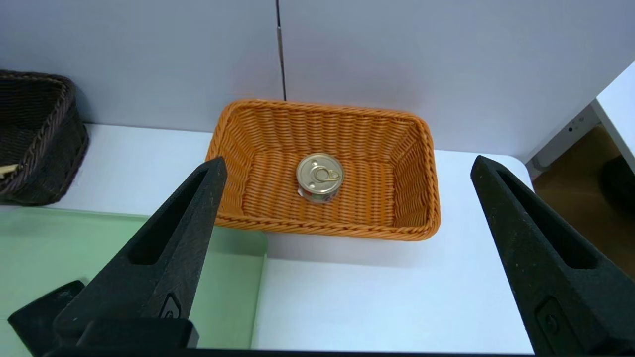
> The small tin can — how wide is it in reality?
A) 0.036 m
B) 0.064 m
B)
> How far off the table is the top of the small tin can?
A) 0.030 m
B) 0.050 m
B)
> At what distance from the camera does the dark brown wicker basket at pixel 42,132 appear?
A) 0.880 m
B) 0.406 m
B)
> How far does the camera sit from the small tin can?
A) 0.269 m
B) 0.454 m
B)
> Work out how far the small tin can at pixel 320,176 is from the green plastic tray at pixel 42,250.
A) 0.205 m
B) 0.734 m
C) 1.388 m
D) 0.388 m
D)
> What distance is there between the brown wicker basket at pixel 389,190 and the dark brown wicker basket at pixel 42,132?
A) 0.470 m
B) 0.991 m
A)
